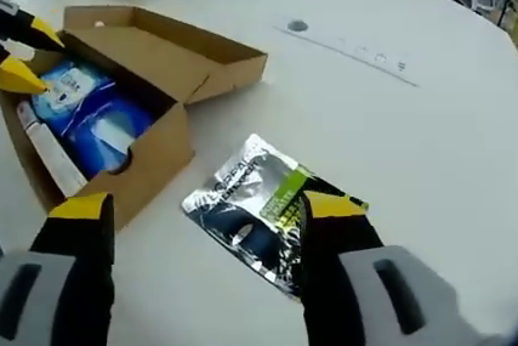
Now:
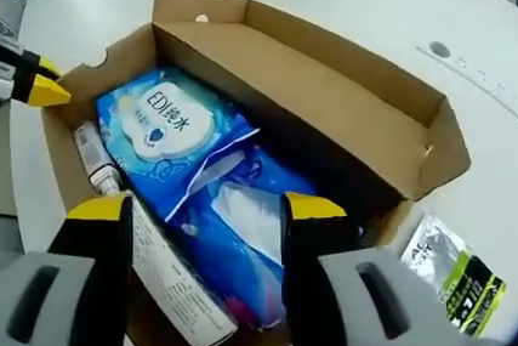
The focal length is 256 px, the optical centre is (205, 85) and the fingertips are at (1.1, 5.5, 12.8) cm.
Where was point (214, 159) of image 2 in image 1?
[92, 103]
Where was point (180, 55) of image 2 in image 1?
[81, 50]
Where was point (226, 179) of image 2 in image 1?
[99, 114]
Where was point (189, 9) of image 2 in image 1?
[89, 18]
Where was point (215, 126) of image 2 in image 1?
[95, 87]
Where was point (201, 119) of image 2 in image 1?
[88, 84]
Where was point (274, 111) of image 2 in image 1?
[128, 75]
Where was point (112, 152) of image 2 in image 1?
[38, 113]
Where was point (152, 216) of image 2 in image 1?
[54, 134]
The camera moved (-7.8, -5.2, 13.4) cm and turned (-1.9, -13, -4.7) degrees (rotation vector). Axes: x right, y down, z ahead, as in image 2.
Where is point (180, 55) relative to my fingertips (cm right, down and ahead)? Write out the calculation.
Same point in image 1: (81, 50)
Lens distortion: too large to triangulate
Depth by eye ≈ 26.2 cm
Right of the camera = (x − centre x) × depth / focal length = (180 − 205) × 26.2 / 256 = -2.6 cm
Down from the camera = (y − centre y) × depth / focal length = (55 − 85) × 26.2 / 256 = -3.1 cm
Offset = (right, down, depth) − fingertips = (-2.6, -3.1, 26.2) − (1.1, 5.5, 12.8) = (-3.7, -8.6, 13.4) cm
Would the fingertips close on that exact spot? no
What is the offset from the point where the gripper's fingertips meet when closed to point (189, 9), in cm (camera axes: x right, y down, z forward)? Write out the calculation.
Same point in image 1: (89, 18)
Lens distortion: too large to triangulate
Depth by eye ≈ 31.1 cm
Right of the camera ≈ -1.9 cm
Down from the camera ≈ -9.6 cm
Offset = (right, down, depth) − fingertips = (-1.9, -9.6, 31.1) − (1.1, 5.5, 12.8) = (-3.0, -15.1, 18.3) cm
Would the fingertips close on that exact spot? no
